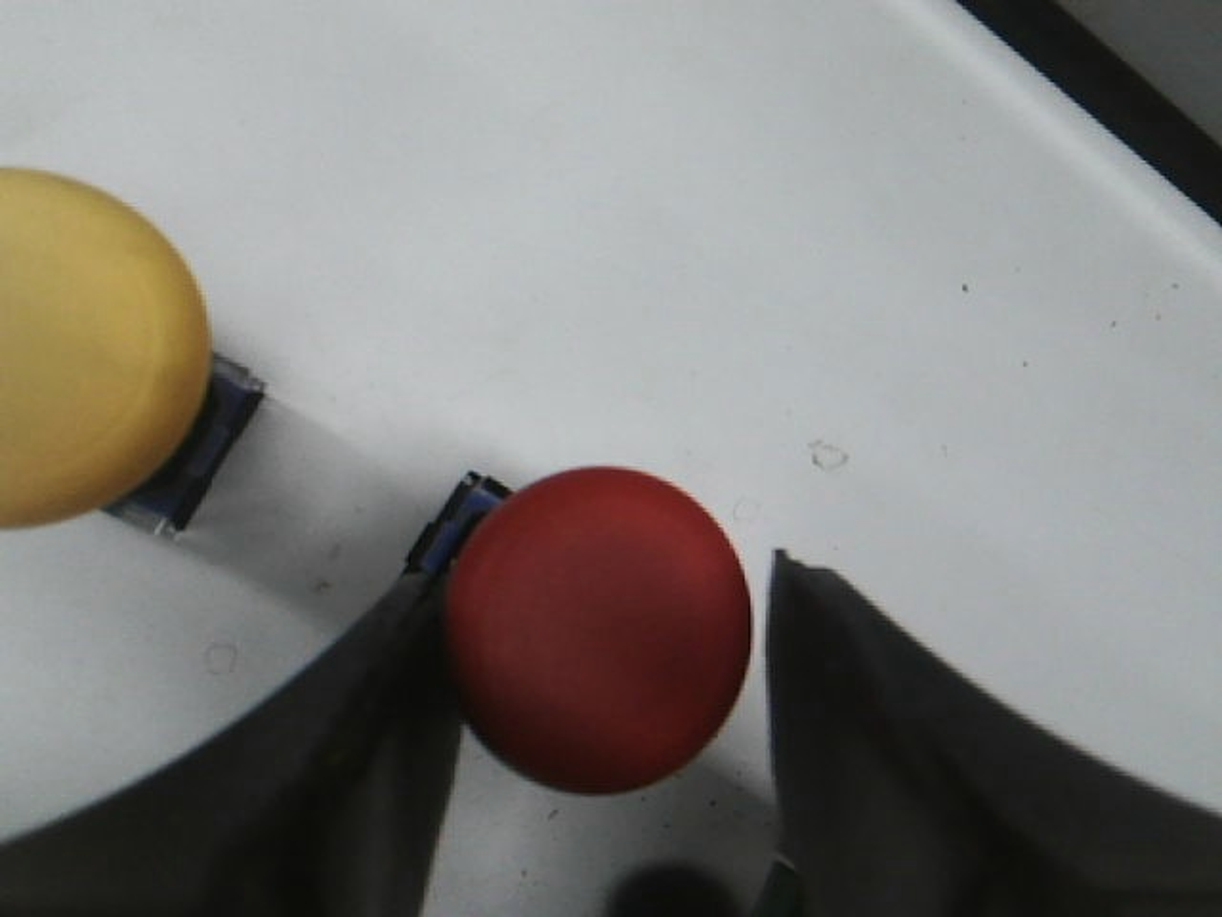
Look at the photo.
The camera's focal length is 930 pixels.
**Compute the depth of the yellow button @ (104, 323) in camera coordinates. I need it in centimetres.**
10.0cm

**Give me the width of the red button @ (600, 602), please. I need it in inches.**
1.5in

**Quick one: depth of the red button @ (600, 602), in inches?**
4.4in

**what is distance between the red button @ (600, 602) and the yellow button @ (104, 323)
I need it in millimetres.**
63mm

